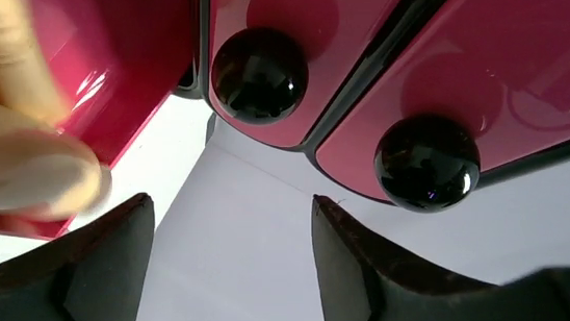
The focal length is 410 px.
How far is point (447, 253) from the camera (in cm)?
70.7
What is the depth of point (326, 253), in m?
0.113
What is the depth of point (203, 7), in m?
0.133
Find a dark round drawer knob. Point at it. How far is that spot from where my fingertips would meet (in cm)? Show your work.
Where the fingertips would meet: at (231, 203), depth ≈ 14.9 cm
Dark round drawer knob: at (425, 161), depth ≈ 11.8 cm
Forward = object depth − fingertip depth = 11.8 − 14.9 = -3.1 cm
Right of the fingertips ≈ 5.7 cm
Down from the fingertips ≈ -1.6 cm
Distance = √(forward² + right² + down²) = √((-3.1)² + 5.7² + (-1.6)²) = 6.7 cm
